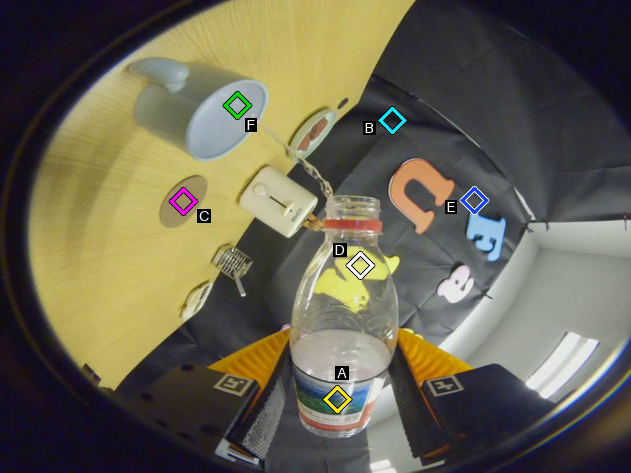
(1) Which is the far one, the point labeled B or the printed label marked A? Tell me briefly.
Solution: The point labeled B, by depth.
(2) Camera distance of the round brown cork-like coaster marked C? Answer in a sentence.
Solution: Its depth is about 12.0 inches.
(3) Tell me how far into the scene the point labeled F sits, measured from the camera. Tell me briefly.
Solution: Depth: 4.7 inches.
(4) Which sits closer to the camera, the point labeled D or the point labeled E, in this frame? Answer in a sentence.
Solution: That would be the point labeled D.
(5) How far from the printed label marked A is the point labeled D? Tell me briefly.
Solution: About 3.5 inches.
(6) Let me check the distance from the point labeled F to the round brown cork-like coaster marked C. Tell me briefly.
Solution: ~9.8 inches
